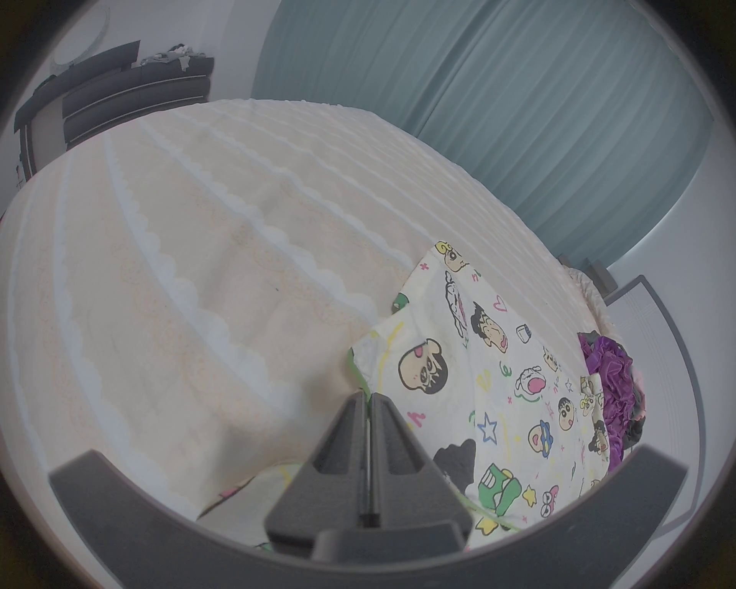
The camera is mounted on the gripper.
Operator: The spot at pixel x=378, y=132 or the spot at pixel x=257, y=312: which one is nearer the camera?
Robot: the spot at pixel x=257, y=312
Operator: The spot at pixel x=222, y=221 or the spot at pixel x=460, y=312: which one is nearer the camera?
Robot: the spot at pixel x=222, y=221
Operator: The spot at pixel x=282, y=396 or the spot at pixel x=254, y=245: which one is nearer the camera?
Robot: the spot at pixel x=282, y=396
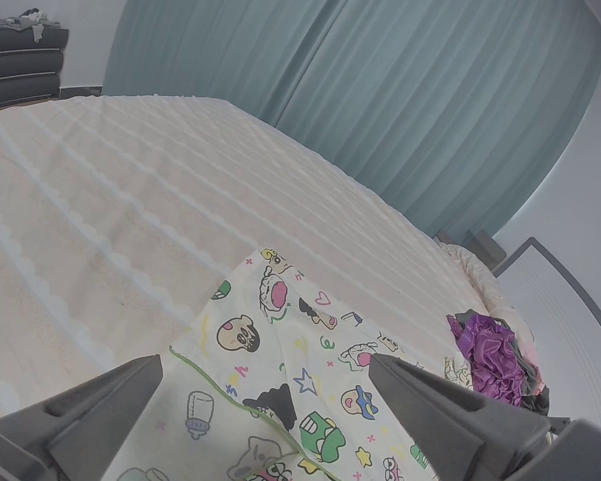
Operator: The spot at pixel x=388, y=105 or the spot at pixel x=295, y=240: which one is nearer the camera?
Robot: the spot at pixel x=295, y=240
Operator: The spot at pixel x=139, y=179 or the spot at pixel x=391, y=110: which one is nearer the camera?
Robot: the spot at pixel x=139, y=179
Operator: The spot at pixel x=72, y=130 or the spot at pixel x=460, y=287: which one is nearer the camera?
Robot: the spot at pixel x=72, y=130
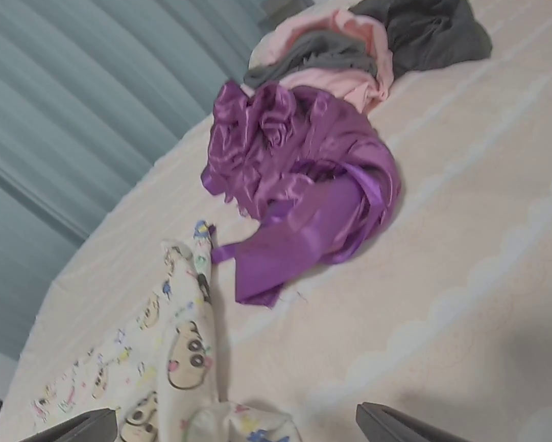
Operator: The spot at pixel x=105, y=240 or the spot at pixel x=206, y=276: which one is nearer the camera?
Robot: the spot at pixel x=206, y=276
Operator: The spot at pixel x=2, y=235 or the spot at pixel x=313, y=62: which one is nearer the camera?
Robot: the spot at pixel x=313, y=62
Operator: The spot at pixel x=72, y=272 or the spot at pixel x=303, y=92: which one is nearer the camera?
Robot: the spot at pixel x=303, y=92
